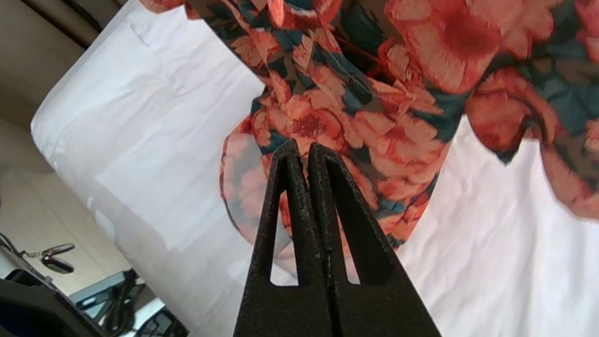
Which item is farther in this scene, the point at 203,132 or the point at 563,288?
the point at 203,132

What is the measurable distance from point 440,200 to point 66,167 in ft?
2.388

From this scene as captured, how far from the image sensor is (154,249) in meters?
0.763

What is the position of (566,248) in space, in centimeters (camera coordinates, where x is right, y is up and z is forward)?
(39.0, -11.8, 63.5)

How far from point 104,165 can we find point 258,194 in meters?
0.333

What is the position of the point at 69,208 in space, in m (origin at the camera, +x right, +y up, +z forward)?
(-0.861, -0.150, 1.512)

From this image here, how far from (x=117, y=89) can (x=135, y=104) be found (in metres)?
0.057

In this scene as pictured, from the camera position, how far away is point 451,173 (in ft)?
2.276

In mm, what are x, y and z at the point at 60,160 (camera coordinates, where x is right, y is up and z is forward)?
(-502, 17, 847)

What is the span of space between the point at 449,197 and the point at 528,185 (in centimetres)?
11.7

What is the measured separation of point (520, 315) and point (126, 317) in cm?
95.1

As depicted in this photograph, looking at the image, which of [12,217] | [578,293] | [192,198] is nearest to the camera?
[578,293]

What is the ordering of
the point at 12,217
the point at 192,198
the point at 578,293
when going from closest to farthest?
the point at 578,293 → the point at 192,198 → the point at 12,217

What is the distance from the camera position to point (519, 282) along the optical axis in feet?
2.085

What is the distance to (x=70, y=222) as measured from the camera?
149.2 cm

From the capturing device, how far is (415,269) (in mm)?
671

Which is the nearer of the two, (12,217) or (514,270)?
(514,270)

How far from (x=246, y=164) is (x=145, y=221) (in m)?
0.222

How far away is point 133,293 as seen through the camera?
1.144 metres

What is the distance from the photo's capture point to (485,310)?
2.088 feet

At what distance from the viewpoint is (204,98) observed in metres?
0.801

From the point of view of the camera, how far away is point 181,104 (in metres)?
0.807
